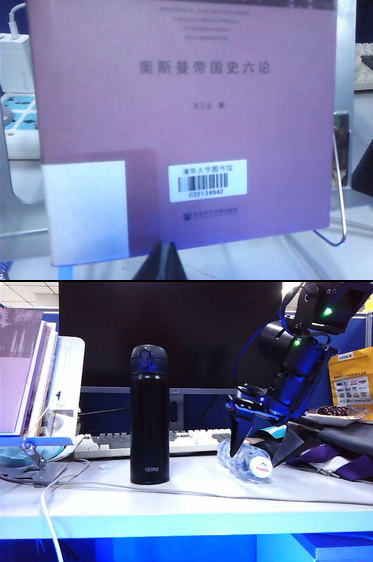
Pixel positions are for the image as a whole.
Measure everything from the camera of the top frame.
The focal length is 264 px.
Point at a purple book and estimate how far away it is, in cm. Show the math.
Pixel: (186, 116)
Opposite edges: (39, 133), (332, 133)
Apparent size = 332 - 39 = 293 px
True size ≈ 14.7 cm
Distance = focal length × true size / apparent size = 264 × 14.7 / 293 = 13.2 cm
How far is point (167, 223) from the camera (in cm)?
13.0
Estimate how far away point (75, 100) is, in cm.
11.4
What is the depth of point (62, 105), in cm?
11.3
